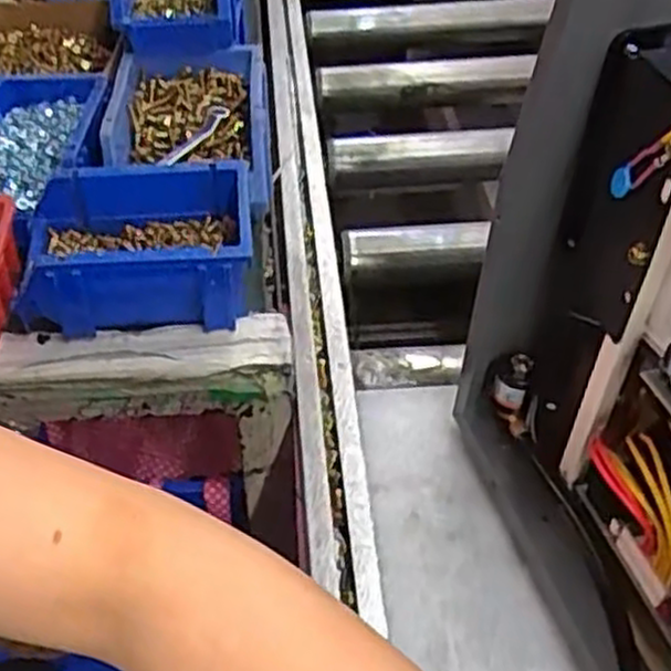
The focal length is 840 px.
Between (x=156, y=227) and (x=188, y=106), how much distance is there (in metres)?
0.156

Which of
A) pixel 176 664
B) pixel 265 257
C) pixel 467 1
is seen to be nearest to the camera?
pixel 176 664

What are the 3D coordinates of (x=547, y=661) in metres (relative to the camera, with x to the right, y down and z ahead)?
(0.110, 0.169, 0.433)

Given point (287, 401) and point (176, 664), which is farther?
point (287, 401)

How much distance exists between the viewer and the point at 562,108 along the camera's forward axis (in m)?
0.445

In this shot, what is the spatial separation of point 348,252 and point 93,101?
9.68 inches

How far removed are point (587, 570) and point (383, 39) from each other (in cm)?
77.1

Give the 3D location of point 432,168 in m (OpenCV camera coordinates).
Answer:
(0.094, -0.162, 0.838)

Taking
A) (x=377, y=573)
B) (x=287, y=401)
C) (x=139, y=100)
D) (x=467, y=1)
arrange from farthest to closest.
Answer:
(x=467, y=1), (x=139, y=100), (x=287, y=401), (x=377, y=573)

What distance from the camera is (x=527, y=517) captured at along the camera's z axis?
49.0 centimetres

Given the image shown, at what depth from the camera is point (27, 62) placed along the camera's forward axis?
2.617 ft

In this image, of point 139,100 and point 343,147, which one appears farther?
point 343,147

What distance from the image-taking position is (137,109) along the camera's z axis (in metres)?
0.698

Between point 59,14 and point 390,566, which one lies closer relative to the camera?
point 390,566

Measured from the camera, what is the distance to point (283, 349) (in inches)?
22.00

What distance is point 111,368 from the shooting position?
543 millimetres

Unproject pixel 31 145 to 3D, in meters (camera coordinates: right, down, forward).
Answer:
(-0.244, -0.153, 0.665)

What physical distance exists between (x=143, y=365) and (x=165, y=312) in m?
0.044

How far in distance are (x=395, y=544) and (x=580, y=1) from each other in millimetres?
295

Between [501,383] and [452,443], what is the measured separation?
0.183 ft

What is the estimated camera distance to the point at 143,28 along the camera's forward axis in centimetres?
71.4

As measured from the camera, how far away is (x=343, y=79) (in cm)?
93.2

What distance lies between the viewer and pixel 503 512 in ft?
1.626
